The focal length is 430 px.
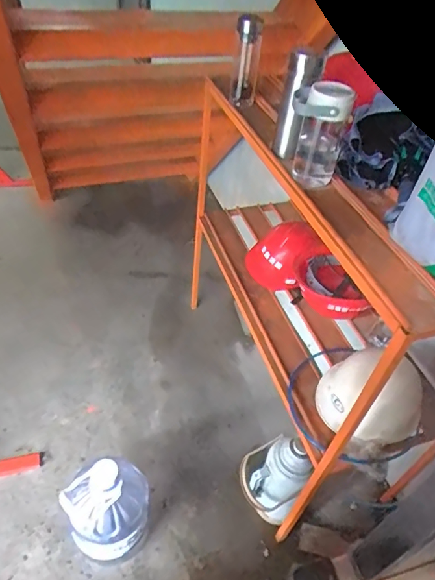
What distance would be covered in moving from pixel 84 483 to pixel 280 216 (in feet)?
3.836

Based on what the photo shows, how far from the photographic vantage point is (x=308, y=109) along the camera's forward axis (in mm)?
798

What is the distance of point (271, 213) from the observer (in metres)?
1.721

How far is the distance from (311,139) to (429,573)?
2.375ft

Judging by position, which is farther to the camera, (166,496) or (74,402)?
(74,402)

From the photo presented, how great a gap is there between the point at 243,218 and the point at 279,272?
389 millimetres

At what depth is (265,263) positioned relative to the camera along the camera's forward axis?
1359 mm

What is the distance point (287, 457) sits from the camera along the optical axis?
3.699ft

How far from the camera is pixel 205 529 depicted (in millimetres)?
1299

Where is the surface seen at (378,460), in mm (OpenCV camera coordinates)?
(350, 372, 947)

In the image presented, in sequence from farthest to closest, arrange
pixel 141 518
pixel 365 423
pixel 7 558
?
pixel 7 558, pixel 141 518, pixel 365 423

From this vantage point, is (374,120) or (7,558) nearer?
(374,120)

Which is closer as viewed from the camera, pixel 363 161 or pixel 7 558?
pixel 363 161

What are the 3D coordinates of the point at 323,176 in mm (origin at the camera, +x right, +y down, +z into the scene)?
(214, -230, 881)

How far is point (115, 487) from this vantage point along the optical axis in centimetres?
99.5

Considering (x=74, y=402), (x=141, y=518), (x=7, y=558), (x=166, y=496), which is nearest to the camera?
(x=141, y=518)

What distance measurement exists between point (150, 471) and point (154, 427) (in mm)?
179

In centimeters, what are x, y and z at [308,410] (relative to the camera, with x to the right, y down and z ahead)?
(22.2, 29.3, 106.0)

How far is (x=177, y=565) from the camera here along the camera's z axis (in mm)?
1251

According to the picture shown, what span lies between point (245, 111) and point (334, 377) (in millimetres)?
737

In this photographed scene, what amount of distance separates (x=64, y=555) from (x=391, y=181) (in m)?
1.277

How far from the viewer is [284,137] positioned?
92.9 cm

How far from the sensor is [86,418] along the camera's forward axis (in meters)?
1.525
